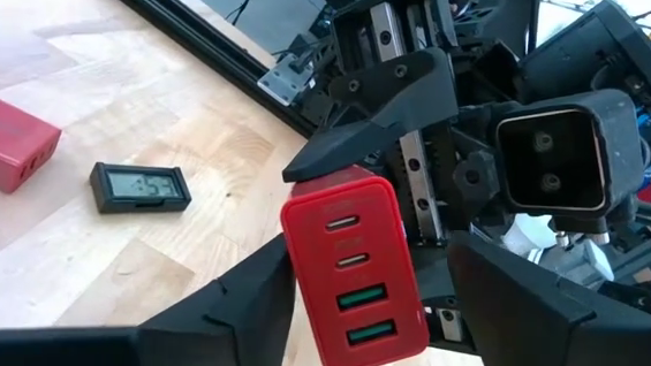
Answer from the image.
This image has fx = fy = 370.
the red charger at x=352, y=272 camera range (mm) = 90
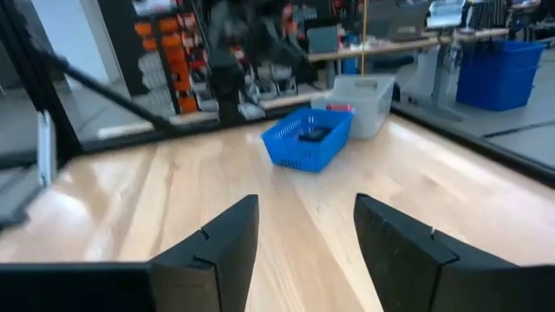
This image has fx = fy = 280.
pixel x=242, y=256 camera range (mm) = 78
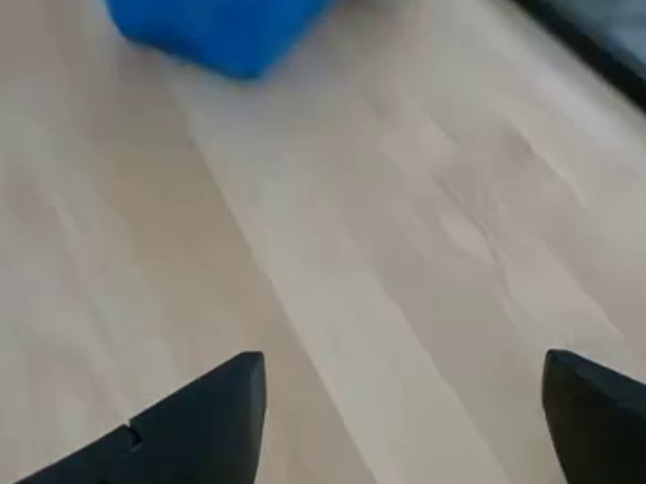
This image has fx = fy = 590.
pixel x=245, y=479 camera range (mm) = 91
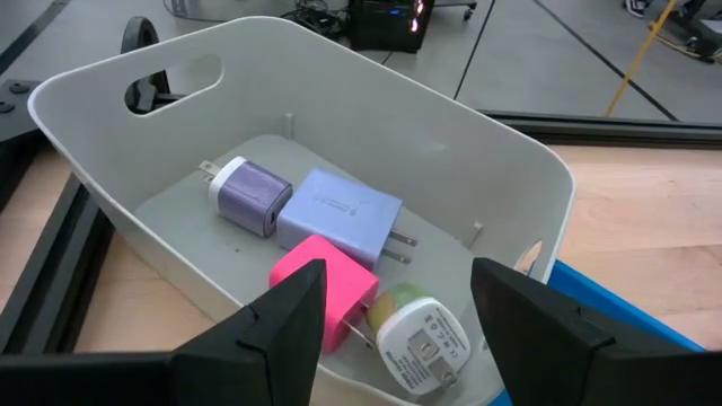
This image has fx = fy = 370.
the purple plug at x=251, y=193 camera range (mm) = 192
